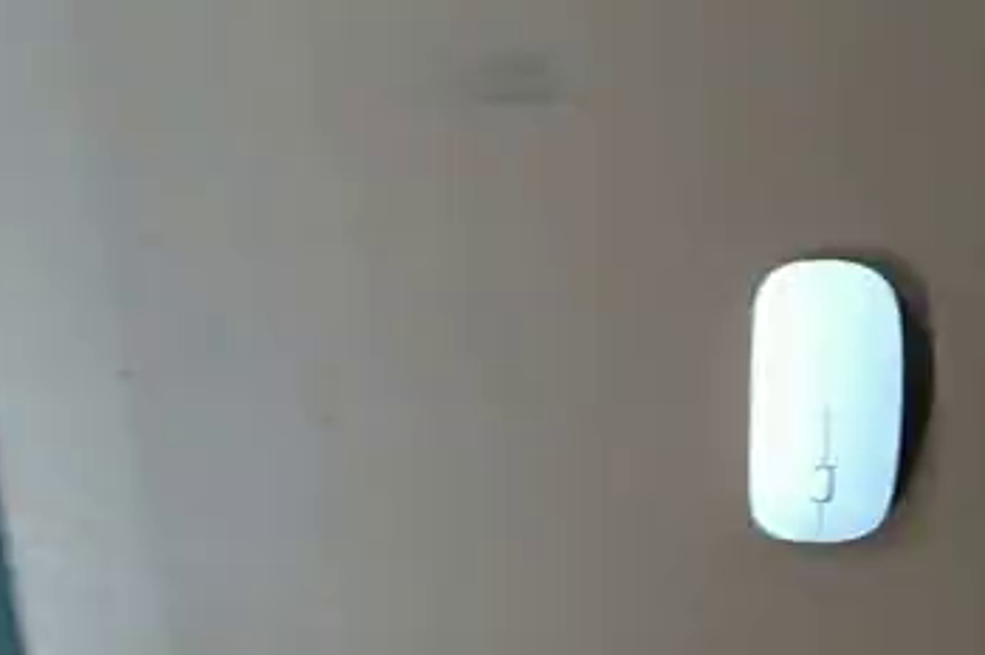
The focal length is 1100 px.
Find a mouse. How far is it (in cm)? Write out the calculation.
Location: (828, 393)
Edge pixels: (828, 261), (828, 543)
Size in the image = 543 − 261 = 282 px
True size ≈ 11.1 cm
Depth = focal length × true size ÷ size in the image = 1100 × 11.1 ÷ 282 = 43.3 cm
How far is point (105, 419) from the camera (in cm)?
44.8
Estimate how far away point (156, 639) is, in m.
0.457
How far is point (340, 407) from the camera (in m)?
0.445
